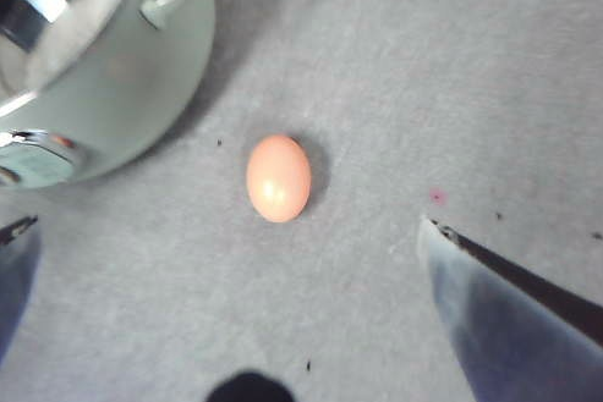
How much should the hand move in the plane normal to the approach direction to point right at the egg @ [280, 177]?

right: 2.4 cm and down: 8.6 cm

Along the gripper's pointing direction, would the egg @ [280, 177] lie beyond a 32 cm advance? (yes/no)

no

